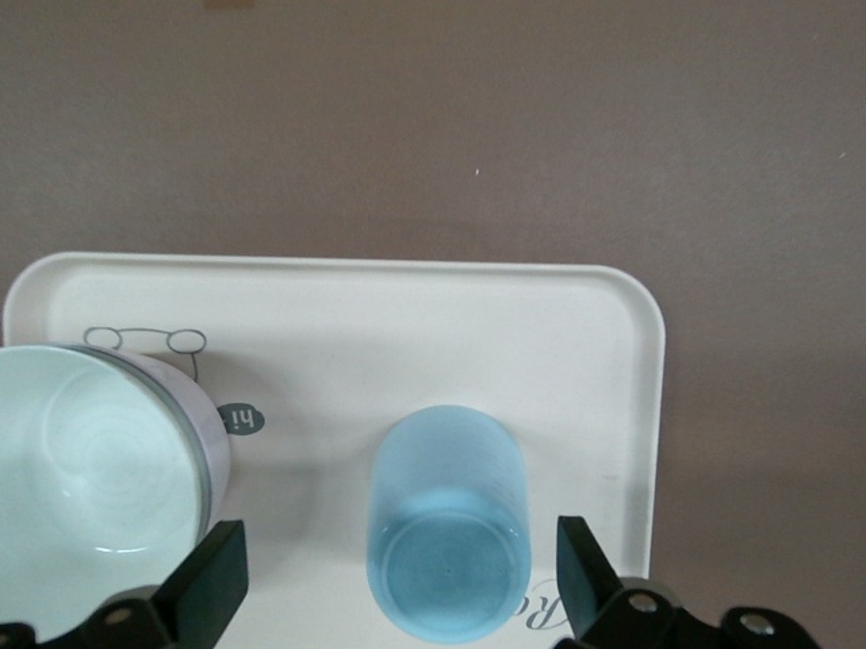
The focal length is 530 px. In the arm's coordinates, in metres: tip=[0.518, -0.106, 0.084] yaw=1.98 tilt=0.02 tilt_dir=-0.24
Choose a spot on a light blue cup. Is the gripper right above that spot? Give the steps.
Light blue cup: pixel (448, 521)
Spot straight below the gripper: (404, 528)
Gap right in the image ≈ 0.014 m
Gap up in the image ≈ 0.003 m
Image right, in the arm's axes = (cos(yaw), sin(yaw)) = (cos(1.98), sin(1.98)) = (-0.398, 0.917)
Image up, in the arm's axes = (-sin(yaw), cos(yaw)) = (-0.917, -0.398)
Move = gap right × image right + gap up × image up = 0.014 × (-0.398, 0.917) + 0.003 × (-0.917, -0.398) = (-0.008, 0.012) m
New position = tip + move = (0.518, -0.106) + (-0.008, 0.012) = (0.510, -0.094) m
Distance to move = √((-0.008)² + 0.012²) = 0.014 m
Lined up (within 0.02 m)? 0.014 < 0.02, so yes
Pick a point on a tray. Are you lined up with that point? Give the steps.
Tray: pixel (405, 313)
Spot straight below the gripper: (404, 528)
Gap right in the image ≈ -0.005 m
Gap up in the image ≈ 0.061 m
Image right, in the arm's axes = (cos(yaw), sin(yaw)) = (cos(1.98), sin(1.98)) = (-0.398, 0.917)
Image up, in the arm's axes = (-sin(yaw), cos(yaw)) = (-0.917, -0.398)
Move = gap right × image right + gap up × image up = -0.005 × (-0.398, 0.917) + 0.061 × (-0.917, -0.398) = (-0.054, -0.029) m
New position = tip + move = (0.518, -0.106) + (-0.054, -0.029) = (0.464, -0.135) m
Distance to move = √((-0.054)² + (-0.029)²) = 0.061 m
Lined up (within 0.02 m)? 0.061 ≥ 0.02, so no
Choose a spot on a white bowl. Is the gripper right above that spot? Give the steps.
White bowl: pixel (96, 465)
Spot straight below the gripper: (404, 528)
Gap right in the image ≈ -0.149 m
Gap up in the image ≈ -0.006 m, ignoring height (the point only appears above the landing spot because of the viewpoint)
Image right, in the arm's axes = (cos(yaw), sin(yaw)) = (cos(1.98), sin(1.98)) = (-0.398, 0.917)
Image up, in the arm's axes = (-sin(yaw), cos(yaw)) = (-0.917, -0.398)
Move = gap right × image right + gap up × image up = -0.149 × (-0.398, 0.917) + (-0.006) × (-0.917, -0.398) = (0.065, -0.134) m
New position = tip + move = (0.518, -0.106) + (0.065, -0.134) = (0.583, -0.240) m
Distance to move = √(0.065² + (-0.134)²) = 0.149 m
Lined up (within 0.02 m)? 0.149 ≥ 0.02, so no
